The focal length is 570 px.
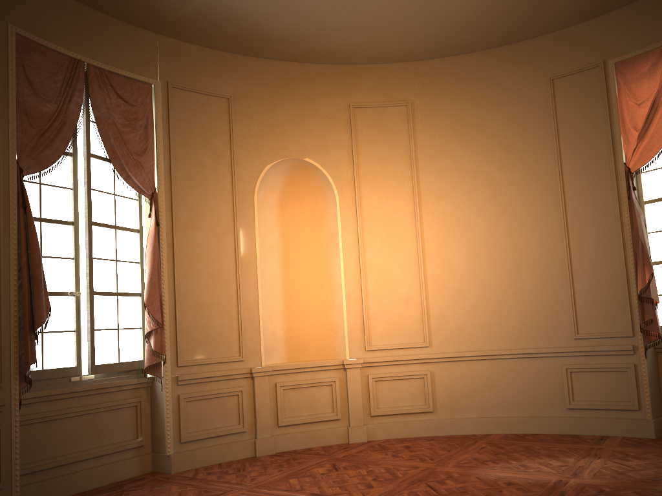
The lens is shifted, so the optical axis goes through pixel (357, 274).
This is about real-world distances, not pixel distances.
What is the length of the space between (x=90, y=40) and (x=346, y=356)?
12.9ft

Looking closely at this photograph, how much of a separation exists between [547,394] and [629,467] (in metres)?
1.55

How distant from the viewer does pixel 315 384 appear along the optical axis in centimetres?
614

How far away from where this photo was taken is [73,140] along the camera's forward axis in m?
4.92

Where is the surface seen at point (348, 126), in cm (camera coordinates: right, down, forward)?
(-10, -169, 656)

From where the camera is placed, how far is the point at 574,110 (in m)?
6.02

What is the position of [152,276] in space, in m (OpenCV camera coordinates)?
(-1.89, 0.02, 5.29)

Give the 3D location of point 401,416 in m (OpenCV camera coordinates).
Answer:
(0.48, 1.56, 6.29)

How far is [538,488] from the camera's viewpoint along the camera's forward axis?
4105 millimetres

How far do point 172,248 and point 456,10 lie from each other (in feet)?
11.9

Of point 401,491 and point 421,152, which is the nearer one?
point 401,491

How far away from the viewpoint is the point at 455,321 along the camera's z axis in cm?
635

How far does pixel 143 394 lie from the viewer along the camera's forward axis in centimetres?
545

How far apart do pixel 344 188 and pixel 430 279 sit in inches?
55.8

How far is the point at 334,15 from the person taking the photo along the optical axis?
5.58m

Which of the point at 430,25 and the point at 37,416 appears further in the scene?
the point at 430,25

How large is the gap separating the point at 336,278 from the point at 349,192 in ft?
3.22

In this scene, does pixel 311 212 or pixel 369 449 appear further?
pixel 311 212

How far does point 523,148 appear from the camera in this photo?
6263mm

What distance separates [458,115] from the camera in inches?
257

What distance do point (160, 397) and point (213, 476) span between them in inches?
36.4

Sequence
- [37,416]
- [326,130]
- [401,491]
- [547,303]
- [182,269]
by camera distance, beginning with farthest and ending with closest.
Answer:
1. [326,130]
2. [547,303]
3. [182,269]
4. [37,416]
5. [401,491]

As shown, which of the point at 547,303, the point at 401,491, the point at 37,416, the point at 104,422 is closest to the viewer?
the point at 401,491
